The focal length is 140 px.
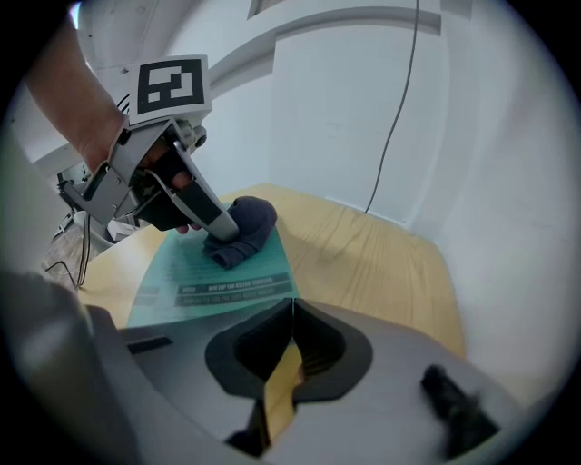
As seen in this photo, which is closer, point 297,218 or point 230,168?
point 297,218

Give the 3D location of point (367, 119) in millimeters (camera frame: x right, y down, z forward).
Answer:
(252, -377, 349)

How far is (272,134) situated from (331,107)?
0.991ft

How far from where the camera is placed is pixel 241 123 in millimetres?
763

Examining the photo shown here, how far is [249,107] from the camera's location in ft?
2.204

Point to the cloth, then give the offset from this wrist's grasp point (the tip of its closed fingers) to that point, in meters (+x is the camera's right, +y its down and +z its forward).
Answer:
(243, 227), offset (-0.048, -0.058, 0.044)

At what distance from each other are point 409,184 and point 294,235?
436 mm

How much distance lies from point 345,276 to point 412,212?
401mm

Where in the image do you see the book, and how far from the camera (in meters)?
[214,272], 0.129 meters

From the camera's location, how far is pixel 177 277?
0.116 m

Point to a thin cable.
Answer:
(398, 113)

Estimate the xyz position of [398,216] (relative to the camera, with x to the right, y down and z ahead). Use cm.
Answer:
(38.8, -5.6, 42.8)

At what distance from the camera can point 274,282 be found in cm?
12.9

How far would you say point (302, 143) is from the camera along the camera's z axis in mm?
520

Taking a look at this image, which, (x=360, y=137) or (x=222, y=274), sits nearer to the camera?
(x=222, y=274)

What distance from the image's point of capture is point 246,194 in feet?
1.317

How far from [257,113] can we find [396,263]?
97.8 centimetres

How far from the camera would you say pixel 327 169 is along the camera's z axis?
514 millimetres

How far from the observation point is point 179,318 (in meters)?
0.084

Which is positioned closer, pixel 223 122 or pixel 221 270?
pixel 221 270
